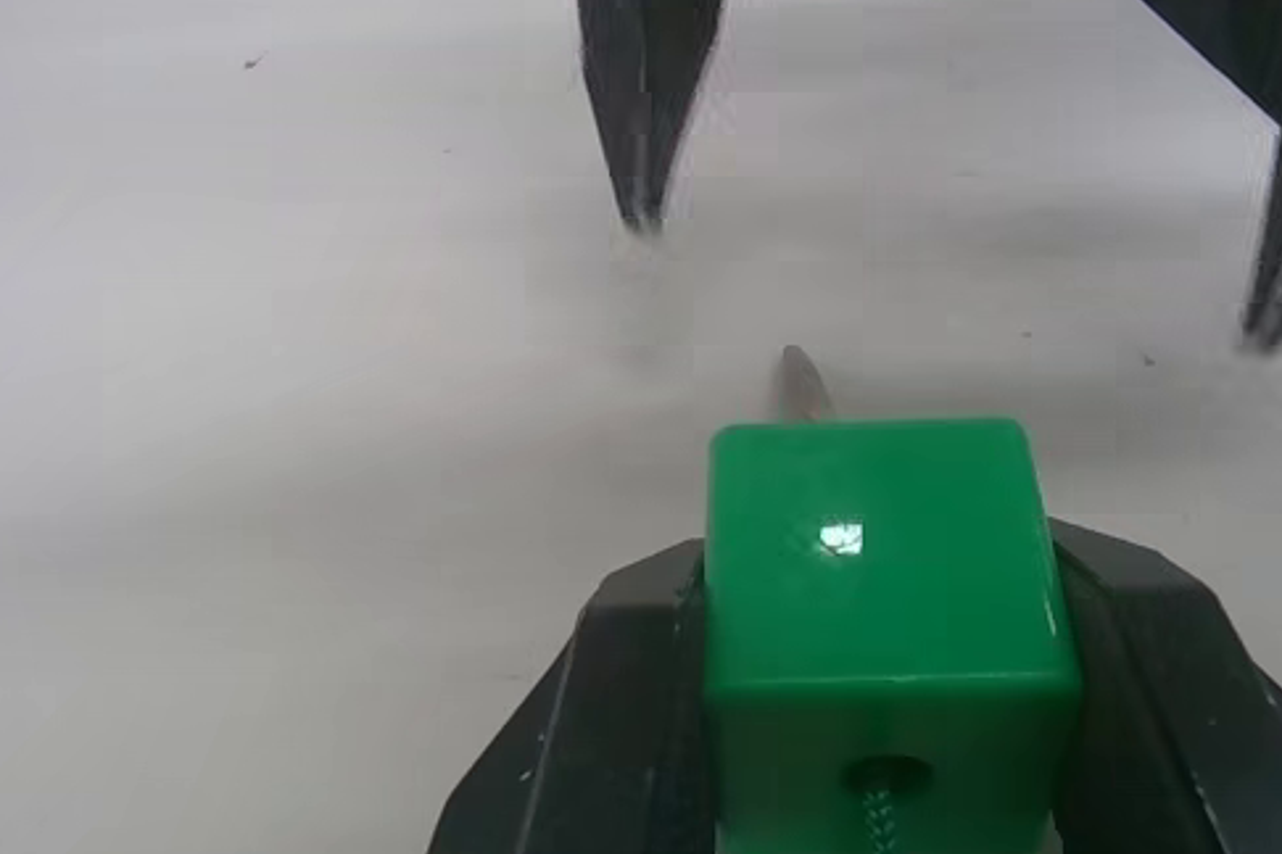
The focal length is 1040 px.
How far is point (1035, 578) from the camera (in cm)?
8.0
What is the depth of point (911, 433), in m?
0.089
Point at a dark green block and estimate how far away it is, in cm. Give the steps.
Position in the image: (890, 594)
Edge pixels: (709, 647), (1070, 638)
Size in pixels = √((1070 - 709)² + (647 - 638)²) = 361 px
True size ≈ 2.7 cm
Depth = focal length × true size / size in pixels = 1040 × 2.7 / 361 = 7.8 cm
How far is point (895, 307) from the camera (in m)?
0.145
